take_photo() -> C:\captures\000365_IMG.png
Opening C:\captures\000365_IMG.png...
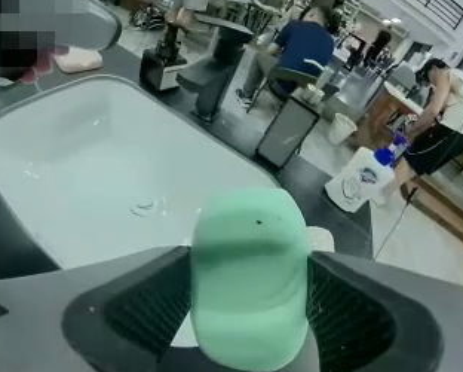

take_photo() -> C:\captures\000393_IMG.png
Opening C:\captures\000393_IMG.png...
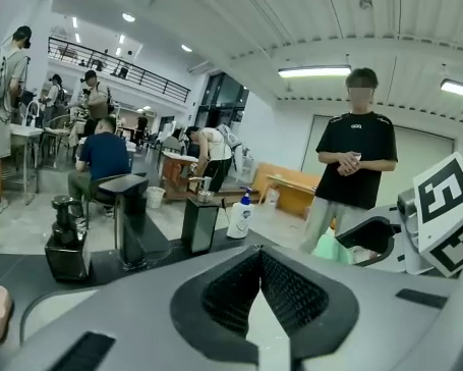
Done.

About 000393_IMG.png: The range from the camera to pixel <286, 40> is 157.8 centimetres.
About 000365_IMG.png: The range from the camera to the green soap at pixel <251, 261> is 9.5 centimetres.
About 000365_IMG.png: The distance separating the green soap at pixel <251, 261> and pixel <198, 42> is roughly 303.3 centimetres.
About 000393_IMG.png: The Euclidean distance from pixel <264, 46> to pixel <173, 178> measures 257.5 centimetres.
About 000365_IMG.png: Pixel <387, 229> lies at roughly 165.6 centimetres from the camera.
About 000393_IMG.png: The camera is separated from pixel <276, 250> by 9.3 centimetres.
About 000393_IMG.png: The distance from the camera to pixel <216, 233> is 50.6 centimetres.
